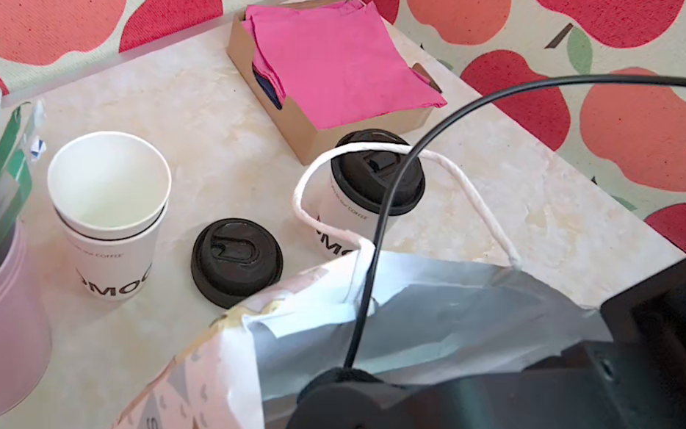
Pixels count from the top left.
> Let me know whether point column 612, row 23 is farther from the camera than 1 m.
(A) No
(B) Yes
A
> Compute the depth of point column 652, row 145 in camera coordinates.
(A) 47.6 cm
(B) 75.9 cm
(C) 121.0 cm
B
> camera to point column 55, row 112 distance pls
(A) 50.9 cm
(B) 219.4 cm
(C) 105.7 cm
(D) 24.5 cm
A
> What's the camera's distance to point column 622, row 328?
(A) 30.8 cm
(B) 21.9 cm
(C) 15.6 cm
C
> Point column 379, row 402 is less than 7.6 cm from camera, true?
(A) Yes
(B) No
B
